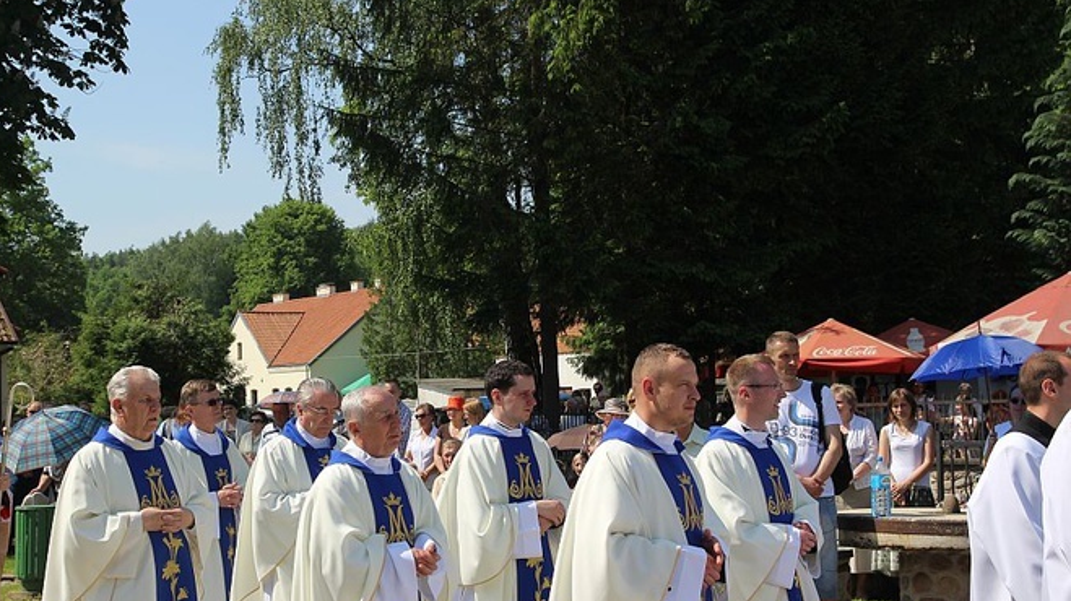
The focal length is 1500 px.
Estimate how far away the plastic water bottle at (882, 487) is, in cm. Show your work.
Opposite edges: (880, 458), (882, 517)
True size ≈ 37.4 cm
Size in pixels = √((882 - 880)² + (517 - 458)²) = 59 px
Distance = focal length · true size / size in pixels = 1500 · 37.4 / 59 = 950.8 cm
